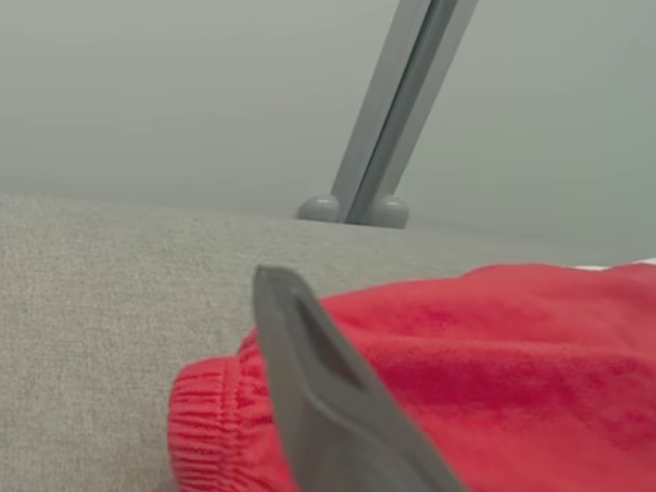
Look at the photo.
pixel <588, 149> vs the waistband at <197, 459> closest: the waistband at <197, 459>
distance to the grey post at <434, 14> minus distance to pixel <11, 358>: 43 cm
pixel <439, 46> camera range: 68 cm
measured distance the waistband at <197, 459> to the grey post at <434, 14>: 57 cm
pixel <233, 231> or pixel <543, 406> farther away: pixel <233, 231>
